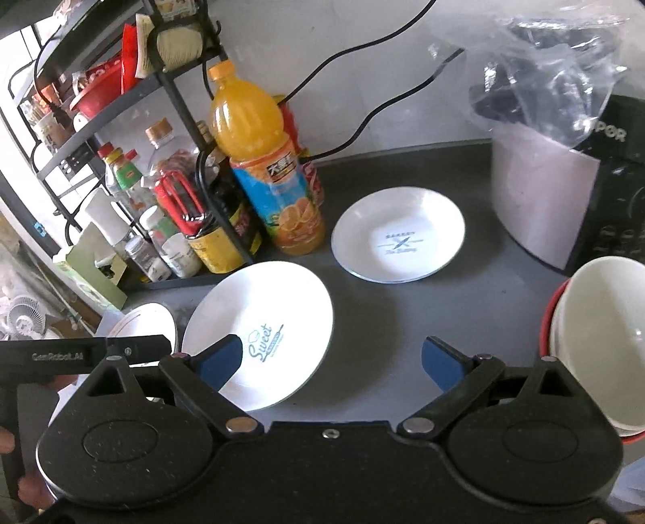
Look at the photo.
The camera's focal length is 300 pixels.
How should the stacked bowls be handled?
Lift gently, keeping the stack level.
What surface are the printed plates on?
They are on a smooth, dark gray countertop.
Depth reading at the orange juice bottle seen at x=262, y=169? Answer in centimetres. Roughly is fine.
34
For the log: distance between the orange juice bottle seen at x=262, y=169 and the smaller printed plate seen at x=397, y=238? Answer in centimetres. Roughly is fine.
21
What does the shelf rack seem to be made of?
The rack seems to be made of black metal.
